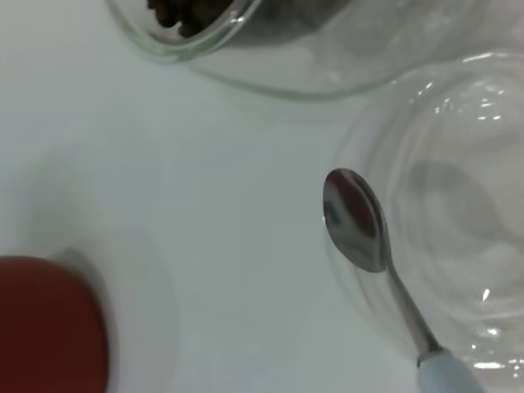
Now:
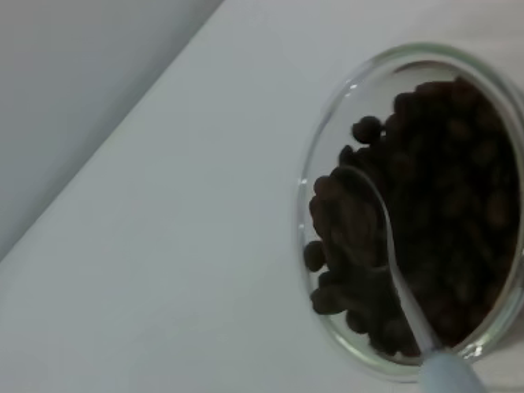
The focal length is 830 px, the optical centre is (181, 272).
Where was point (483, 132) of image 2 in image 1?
out of view
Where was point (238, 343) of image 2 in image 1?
[79, 97]
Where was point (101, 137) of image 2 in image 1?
out of view
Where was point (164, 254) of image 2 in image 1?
[12, 6]
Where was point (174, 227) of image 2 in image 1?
out of view
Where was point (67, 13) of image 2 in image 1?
out of view
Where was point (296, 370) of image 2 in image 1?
[130, 120]
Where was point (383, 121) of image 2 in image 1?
out of view
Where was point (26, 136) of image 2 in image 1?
out of view
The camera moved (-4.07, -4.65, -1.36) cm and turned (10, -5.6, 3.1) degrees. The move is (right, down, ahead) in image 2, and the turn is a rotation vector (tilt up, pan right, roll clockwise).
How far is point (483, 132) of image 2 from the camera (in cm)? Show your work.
Match in image 1: out of view, so can't triangulate
Depth ≈ 21.3 cm
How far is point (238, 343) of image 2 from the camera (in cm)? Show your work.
Match in image 1: (79, 97)
Lens distortion: small
With the camera's turn undone = (79, 97) rotated by (-10, 5.6, -3.1) degrees = (157, 249)
Parallax in y = 249 - 343 = -94 px
Pixels from centre = 249 - 272 = -23 px
Depth = (focal length × move down - pixels from centre × move ahead) / parallax = (830 × (-4.65) - (-23) × (-1.36)) / (-94) = (-3859.5 - 31.28) / (-94) = -3890.78 / (-94) = 41.4 cm
